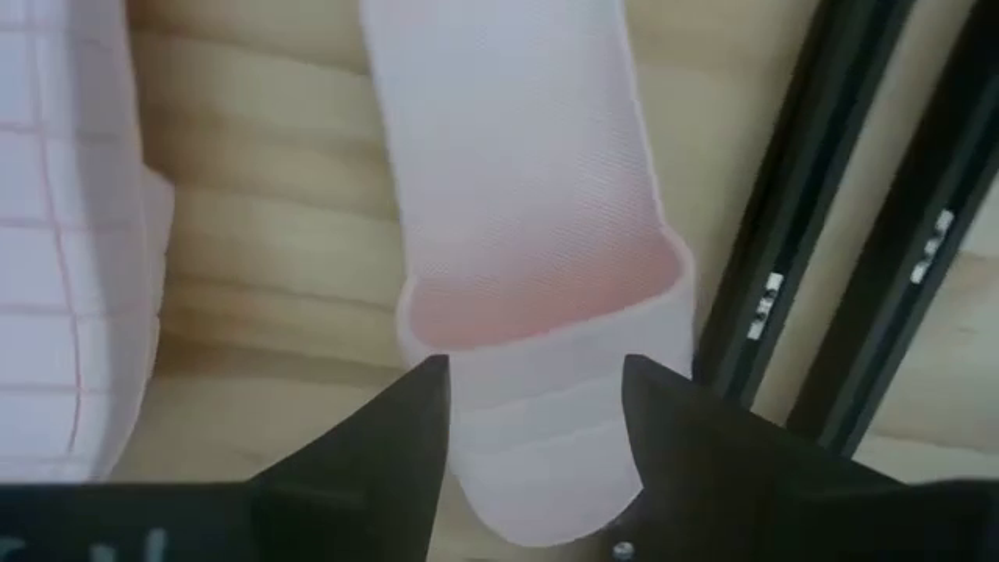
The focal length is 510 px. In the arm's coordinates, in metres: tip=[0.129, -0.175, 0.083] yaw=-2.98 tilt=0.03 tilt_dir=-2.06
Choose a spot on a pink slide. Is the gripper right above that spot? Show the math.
Pink slide: at (523, 203)
Going straight down, the gripper lands at: (520, 264)
Error right in the picture ≈ 0.001 m
Error up in the picture ≈ 0.020 m
Picture right, in the arm's axes = (cos(yaw), sin(yaw)) = (cos(-2.98), sin(-2.98)) = (-0.987, -0.161)
Picture up, in the arm's axes = (-sin(yaw), cos(yaw)) = (0.161, -0.987)
Move = error right * picture right + error up * picture up = 0.001 * (-0.987, -0.161) + 0.020 * (0.161, -0.987) = (0.002, -0.020) m
Target = tip + move = (0.129, -0.175) + (0.002, -0.020) = (0.131, -0.195) m
Length of the move = sqrt(0.002^2 + (-0.020)^2) = 0.02010 m
Lined up (within 0.02 m)? 0.02010 >= 0.02, so no
